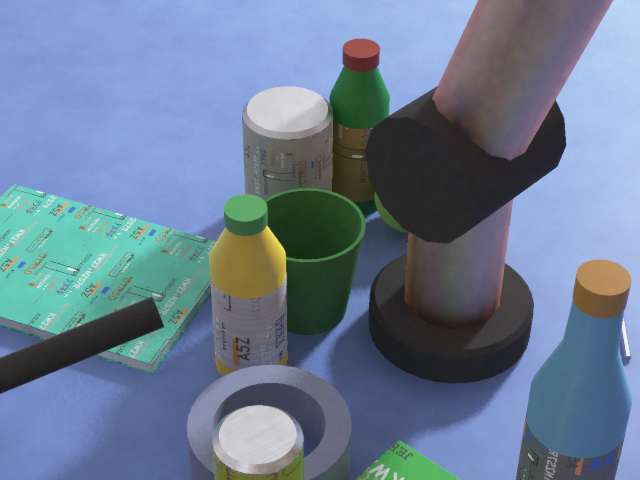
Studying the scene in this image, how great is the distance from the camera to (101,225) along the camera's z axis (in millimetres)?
1093

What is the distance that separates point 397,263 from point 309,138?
0.398 feet

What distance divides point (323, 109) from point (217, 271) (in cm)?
20.6

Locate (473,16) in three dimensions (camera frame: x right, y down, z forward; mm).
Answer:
(95, -139, 806)

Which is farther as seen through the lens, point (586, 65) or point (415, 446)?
point (586, 65)

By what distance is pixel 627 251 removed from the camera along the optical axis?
1088 mm

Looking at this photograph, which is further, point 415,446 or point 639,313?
point 639,313

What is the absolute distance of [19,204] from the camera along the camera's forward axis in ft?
3.654

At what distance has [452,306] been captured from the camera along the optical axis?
95.0cm

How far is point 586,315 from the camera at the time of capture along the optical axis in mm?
717

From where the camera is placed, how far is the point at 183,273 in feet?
3.433

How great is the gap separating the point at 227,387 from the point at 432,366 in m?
0.158

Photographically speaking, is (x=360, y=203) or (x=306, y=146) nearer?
(x=306, y=146)

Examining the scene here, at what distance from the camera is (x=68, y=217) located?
110.1 cm

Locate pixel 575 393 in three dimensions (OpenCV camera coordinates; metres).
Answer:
(0.146, 0.088, 0.744)

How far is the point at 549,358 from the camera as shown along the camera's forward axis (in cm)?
76.4

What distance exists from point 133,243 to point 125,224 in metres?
0.027
